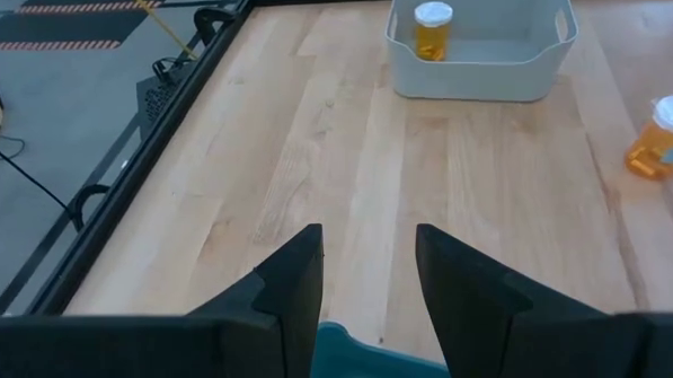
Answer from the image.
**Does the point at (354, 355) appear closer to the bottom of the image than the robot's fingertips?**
yes

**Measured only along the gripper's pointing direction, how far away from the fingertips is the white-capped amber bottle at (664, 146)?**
205 millimetres

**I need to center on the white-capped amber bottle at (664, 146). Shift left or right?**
right

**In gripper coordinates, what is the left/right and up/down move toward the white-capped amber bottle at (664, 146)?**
269 millimetres right; 24 millimetres down

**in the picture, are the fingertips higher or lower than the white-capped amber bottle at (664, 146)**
lower

